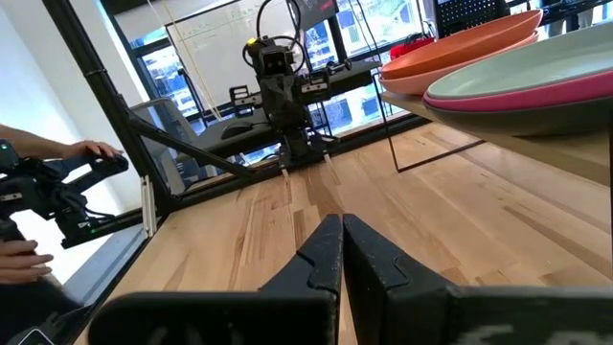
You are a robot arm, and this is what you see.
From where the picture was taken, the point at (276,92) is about 53.7 cm away.
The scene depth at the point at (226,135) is 108.7 cm.
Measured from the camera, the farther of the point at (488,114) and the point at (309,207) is the point at (309,207).
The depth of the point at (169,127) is 186.4 cm.
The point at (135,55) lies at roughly 331.4 cm from the camera.
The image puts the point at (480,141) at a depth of 57.5 cm.
